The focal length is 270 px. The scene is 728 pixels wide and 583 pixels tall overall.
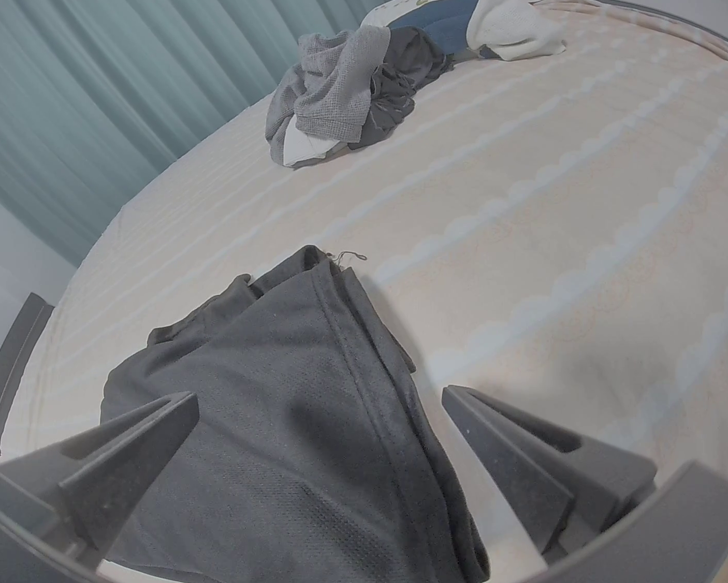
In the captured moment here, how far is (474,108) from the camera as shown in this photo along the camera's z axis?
0.26 meters

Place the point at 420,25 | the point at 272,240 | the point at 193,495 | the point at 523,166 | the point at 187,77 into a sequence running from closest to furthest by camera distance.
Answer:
the point at 193,495 < the point at 523,166 < the point at 272,240 < the point at 420,25 < the point at 187,77

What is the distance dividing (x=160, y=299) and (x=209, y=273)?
104 mm

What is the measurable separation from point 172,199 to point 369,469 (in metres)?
0.78

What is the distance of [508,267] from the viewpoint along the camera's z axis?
158 millimetres

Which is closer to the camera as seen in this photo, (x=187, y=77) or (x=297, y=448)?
(x=297, y=448)

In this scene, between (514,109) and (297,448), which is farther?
(514,109)

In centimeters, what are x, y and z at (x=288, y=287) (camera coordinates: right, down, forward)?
(-5.0, -0.2, 17.3)

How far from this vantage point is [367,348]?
0.14 meters

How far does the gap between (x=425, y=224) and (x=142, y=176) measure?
1.92m

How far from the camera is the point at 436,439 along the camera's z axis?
115 millimetres

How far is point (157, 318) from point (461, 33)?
0.60m

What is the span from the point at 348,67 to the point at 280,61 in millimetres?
1280

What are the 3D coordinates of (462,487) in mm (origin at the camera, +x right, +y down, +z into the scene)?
(47, 89, 108)

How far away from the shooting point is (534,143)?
0.20 meters

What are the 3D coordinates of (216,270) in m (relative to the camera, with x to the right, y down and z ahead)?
(-0.171, -0.022, 0.281)

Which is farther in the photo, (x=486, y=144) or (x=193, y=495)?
(x=486, y=144)

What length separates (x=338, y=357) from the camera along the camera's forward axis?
0.461 feet

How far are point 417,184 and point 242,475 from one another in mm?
247

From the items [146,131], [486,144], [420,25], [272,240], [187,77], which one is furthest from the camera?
[146,131]

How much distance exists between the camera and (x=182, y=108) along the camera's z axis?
3.464 ft

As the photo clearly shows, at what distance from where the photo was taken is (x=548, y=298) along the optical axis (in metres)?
0.14

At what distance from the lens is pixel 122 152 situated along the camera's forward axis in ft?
3.59
